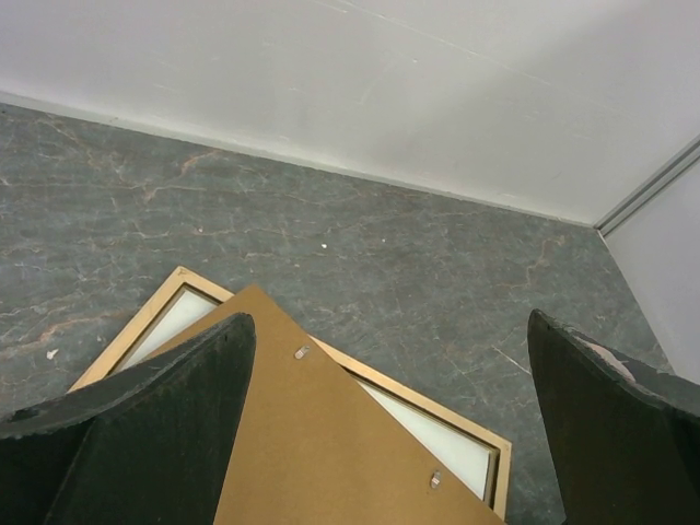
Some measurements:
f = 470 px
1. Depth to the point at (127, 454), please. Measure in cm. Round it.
~8 cm
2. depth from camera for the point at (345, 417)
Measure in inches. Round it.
~19 in
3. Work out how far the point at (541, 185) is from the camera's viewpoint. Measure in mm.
~871 mm
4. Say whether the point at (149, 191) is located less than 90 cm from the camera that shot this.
yes
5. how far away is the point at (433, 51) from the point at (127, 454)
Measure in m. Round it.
~0.66 m
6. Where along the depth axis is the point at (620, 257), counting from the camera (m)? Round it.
~0.93 m
